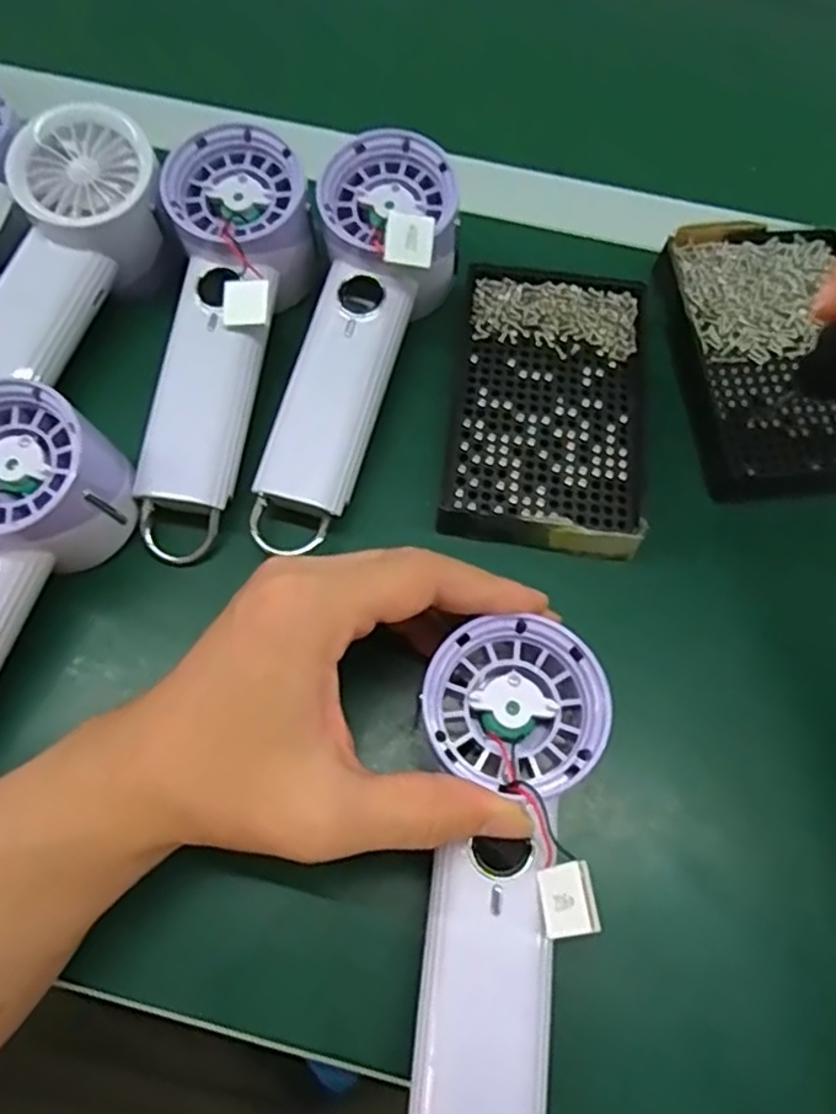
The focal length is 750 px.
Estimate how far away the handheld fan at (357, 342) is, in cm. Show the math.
Edge pixels: (401, 129), (308, 554)
Actual size ≈ 19.7 cm
Size in pixels = √((401 − 308)² + (554 − 129)²) = 435 px
Depth = focal length × actual size / size in pixels = 750 × 19.7 / 435 = 34.0 cm
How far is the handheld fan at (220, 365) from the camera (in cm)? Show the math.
Edge pixels: (242, 124), (206, 557)
Actual size ≈ 19.8 cm
Size in pixels = √((242 − 206)² + (557 − 124)²) = 434 px
Depth = focal length × actual size / size in pixels = 750 × 19.8 / 434 = 34.2 cm
